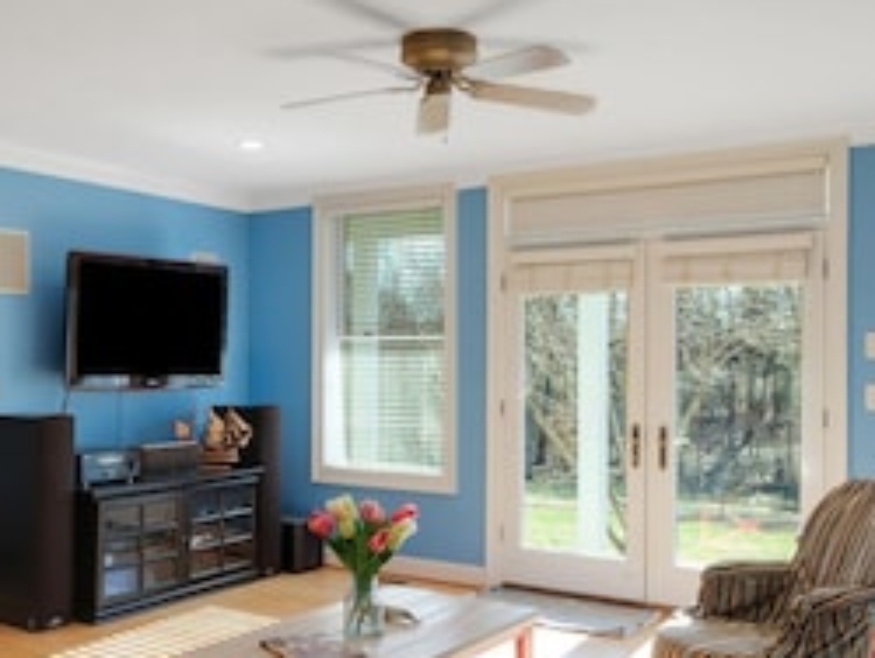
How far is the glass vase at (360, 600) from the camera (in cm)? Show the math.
Opposite edges: (363, 570), (363, 639)
True size ≈ 23.5 cm
Size in the image = 639 - 570 = 69 px
Focal length ≈ 1030 px
Distance = focal length × true size / size in the image = 1030 × 23.5 / 69 = 350.8 cm
